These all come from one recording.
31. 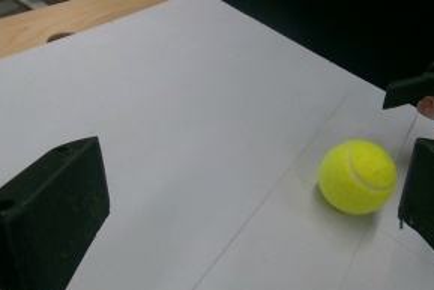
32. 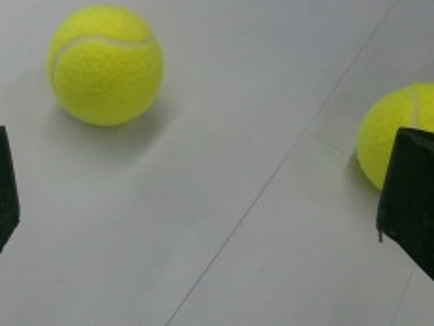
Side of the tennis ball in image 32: left.
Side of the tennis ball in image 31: right.
